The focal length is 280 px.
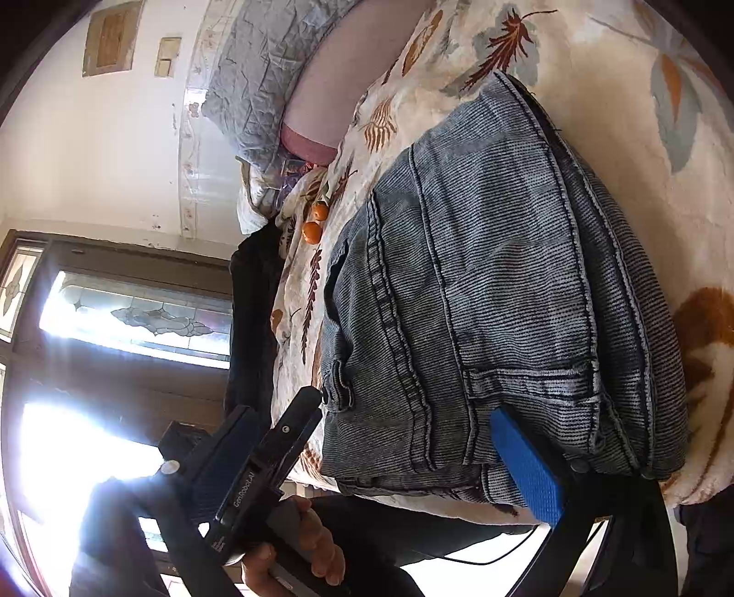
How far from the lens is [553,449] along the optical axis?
0.071 metres

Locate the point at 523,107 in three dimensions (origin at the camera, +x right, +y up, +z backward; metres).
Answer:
(0.062, 0.088, -0.077)

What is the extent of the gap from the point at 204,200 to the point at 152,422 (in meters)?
1.050

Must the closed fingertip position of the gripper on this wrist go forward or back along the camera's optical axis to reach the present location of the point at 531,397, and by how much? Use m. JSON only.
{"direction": "back", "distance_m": 0.038}

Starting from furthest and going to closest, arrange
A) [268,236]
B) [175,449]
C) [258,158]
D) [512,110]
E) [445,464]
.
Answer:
[268,236], [258,158], [175,449], [445,464], [512,110]

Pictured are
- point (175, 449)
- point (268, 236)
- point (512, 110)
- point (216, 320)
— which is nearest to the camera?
point (512, 110)

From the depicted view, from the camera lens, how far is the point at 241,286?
0.739m

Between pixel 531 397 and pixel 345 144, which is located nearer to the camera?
pixel 531 397

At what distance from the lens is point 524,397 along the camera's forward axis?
0.095 m

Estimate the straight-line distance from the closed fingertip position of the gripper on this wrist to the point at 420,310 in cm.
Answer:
4.8

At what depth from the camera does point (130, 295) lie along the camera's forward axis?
3.406 ft

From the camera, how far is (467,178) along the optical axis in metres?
0.105

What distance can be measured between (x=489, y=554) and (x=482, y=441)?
2.590 ft

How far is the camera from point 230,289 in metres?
1.336

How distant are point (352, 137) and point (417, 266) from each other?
470 millimetres

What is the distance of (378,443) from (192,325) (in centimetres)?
134.6

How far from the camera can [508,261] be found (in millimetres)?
95

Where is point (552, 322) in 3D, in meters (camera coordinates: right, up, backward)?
(0.060, 0.001, -0.081)

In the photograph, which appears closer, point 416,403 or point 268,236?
point 416,403

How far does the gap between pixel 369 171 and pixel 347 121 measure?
1.141 feet

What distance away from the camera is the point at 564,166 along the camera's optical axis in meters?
0.074

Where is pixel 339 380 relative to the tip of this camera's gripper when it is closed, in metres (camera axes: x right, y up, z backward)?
(-0.020, 0.003, -0.036)

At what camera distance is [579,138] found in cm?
8.8

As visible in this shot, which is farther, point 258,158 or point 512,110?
point 258,158

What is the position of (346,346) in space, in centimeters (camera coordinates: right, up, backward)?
(-1.5, -1.4, -16.7)

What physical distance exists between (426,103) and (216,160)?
3.522 feet

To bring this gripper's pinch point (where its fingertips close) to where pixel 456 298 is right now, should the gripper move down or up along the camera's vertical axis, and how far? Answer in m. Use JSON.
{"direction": "up", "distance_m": 0.048}
